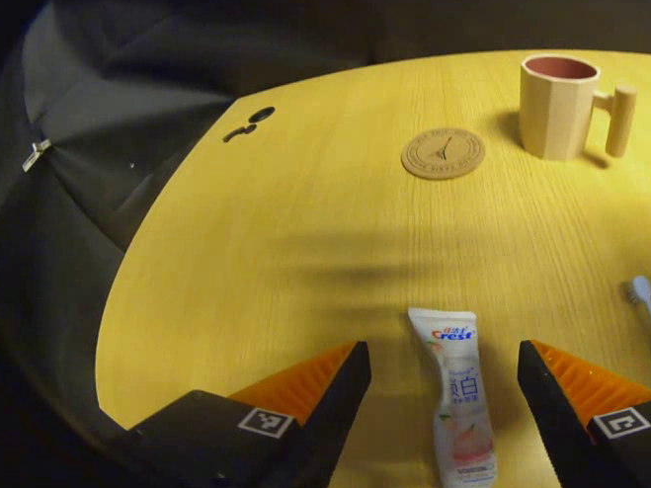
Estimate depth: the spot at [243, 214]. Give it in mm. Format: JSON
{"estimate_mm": 348}

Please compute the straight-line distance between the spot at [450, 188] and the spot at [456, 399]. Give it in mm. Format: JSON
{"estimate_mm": 200}

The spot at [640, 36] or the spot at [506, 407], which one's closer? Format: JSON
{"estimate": "spot at [506, 407]"}

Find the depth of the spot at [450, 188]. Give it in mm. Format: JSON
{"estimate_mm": 259}

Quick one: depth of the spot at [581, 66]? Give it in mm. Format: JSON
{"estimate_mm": 178}

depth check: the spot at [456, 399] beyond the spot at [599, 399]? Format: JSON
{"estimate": true}

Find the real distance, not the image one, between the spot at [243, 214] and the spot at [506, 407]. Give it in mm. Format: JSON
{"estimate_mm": 315}

